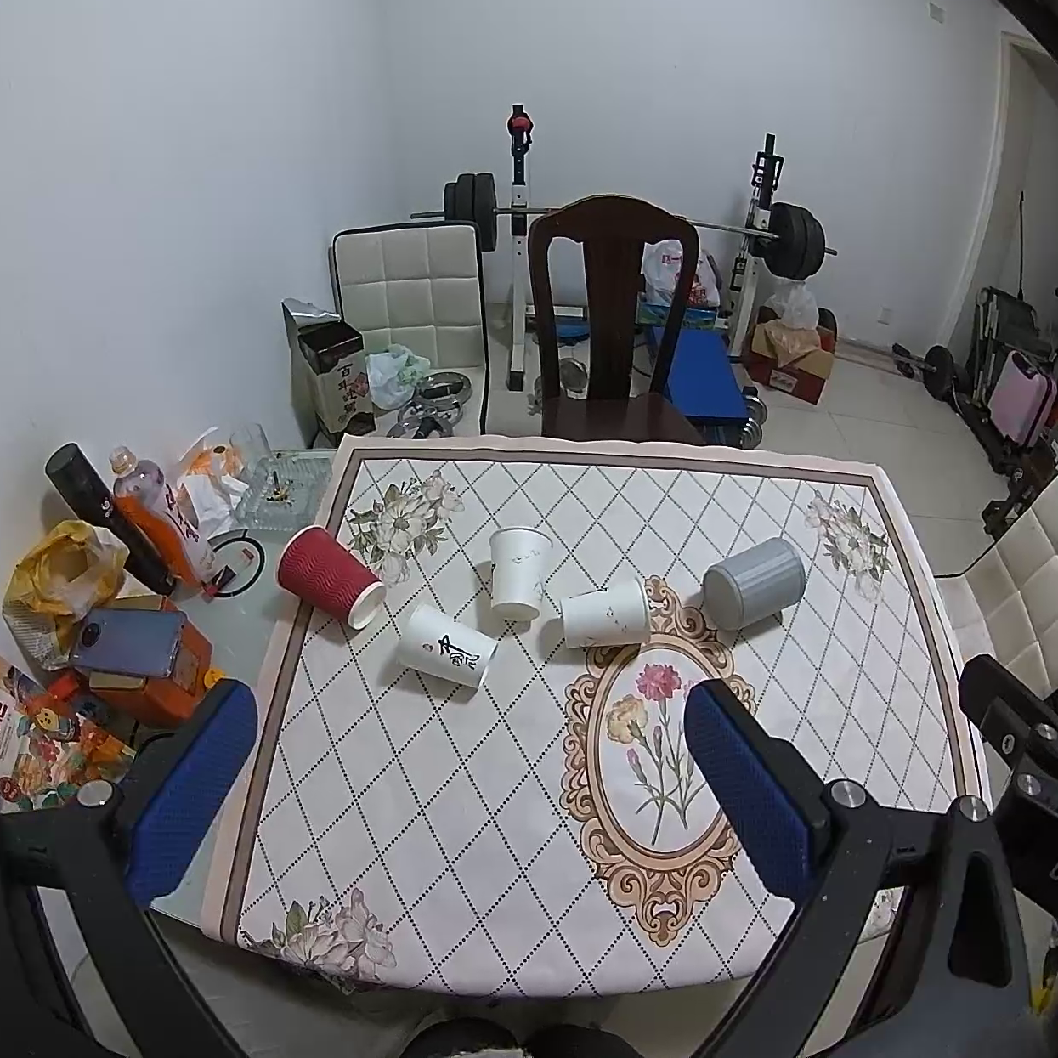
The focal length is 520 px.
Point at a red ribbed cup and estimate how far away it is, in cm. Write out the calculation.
Position in the image: (319, 568)
Edges: (286, 546), (378, 607)
Span in pixels = √((378 − 286)² + (607 − 546)²) = 110 px
Physical span ≈ 12.5 cm
Distance = focal length × physical span / span in pixels = 520 × 12.5 / 110 = 59.1 cm
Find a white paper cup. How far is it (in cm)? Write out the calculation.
Position in the image: (437, 645)
Edges: (403, 630), (488, 664)
Span in pixels = √((488 − 403)² + (664 − 630)²) = 92 px
Physical span ≈ 9.0 cm
Distance = focal length × physical span / span in pixels = 520 × 9.0 / 92 = 50.9 cm
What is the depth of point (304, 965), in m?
0.35
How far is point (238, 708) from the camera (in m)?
0.11
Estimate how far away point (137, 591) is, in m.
0.56
